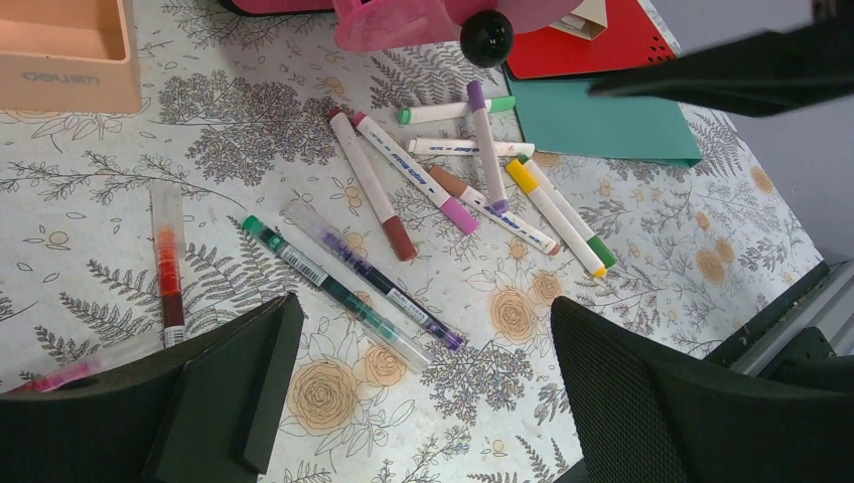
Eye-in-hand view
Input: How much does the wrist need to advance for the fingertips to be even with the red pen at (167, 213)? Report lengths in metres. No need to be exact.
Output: Approx. 0.09 metres.
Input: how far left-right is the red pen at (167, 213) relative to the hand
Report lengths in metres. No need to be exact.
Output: Approximately 0.14 metres to the left.
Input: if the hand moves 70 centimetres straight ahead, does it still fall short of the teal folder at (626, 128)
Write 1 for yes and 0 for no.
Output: 0
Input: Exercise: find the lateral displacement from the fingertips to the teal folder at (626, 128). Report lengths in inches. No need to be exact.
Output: Should be 8 inches to the right.
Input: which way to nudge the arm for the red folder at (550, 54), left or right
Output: Hmm, right.
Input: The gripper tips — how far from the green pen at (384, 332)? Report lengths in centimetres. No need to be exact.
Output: 12 centimetres from the fingertips.
